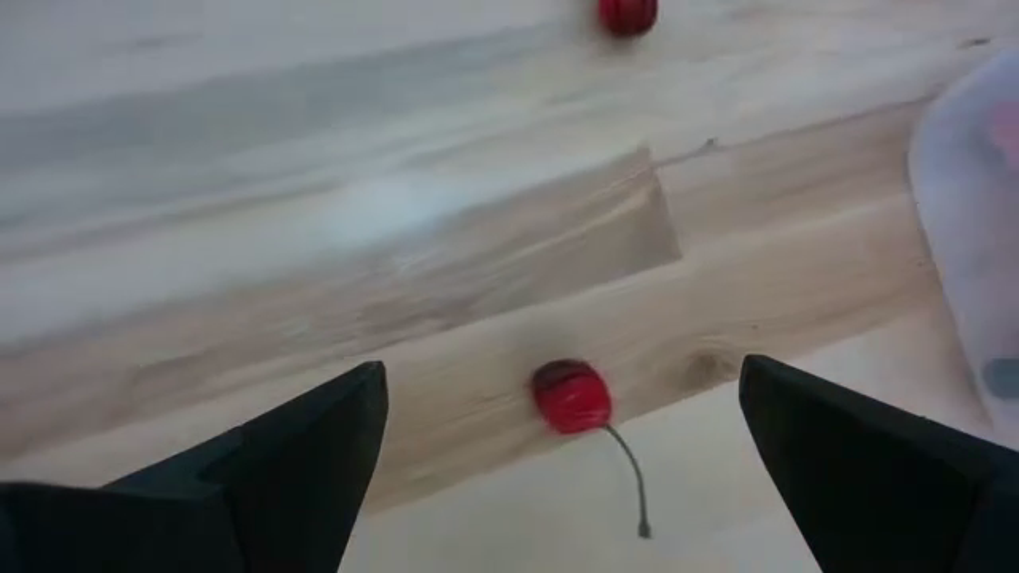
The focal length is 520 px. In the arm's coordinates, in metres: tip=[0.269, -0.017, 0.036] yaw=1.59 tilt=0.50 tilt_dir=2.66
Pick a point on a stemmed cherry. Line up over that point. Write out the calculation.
Stemmed cherry: pixel (570, 395)
Where the gripper would land: (509, 369)
Offset right in the image ≈ 0.014 m
Offset up in the image ≈ -0.007 m
Image right, in the arm's axes = (cos(yaw), sin(yaw)) = (cos(1.59), sin(1.59)) = (-0.019, 1.000)
Image up, in the arm's axes = (-sin(yaw), cos(yaw)) = (-1.000, -0.019)
Move = offset right · image right + offset up · image up = 0.014 · (-0.019, 1.000) + (-0.007) · (-1.000, -0.019) = (0.007, 0.014) m
Goal = tip + move = (0.269, -0.017) + (0.007, 0.014) = (0.276, -0.003) m
Length of the move = √(0.007² + 0.014²) = 0.016 m
Lined up to begin with (within 0.02 m)? 0.016 < 0.02, so yes
